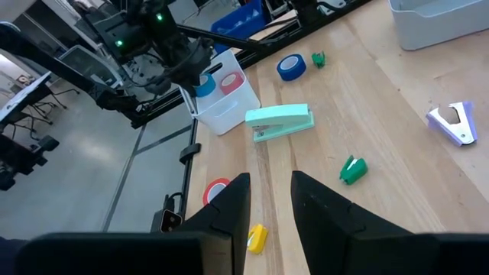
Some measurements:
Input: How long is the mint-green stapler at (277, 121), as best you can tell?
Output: I make the mint-green stapler at (277, 121) about 4.2 in.
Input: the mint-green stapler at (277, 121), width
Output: Probably around 2.2 in.
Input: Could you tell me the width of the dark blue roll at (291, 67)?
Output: 2.3 in or so.
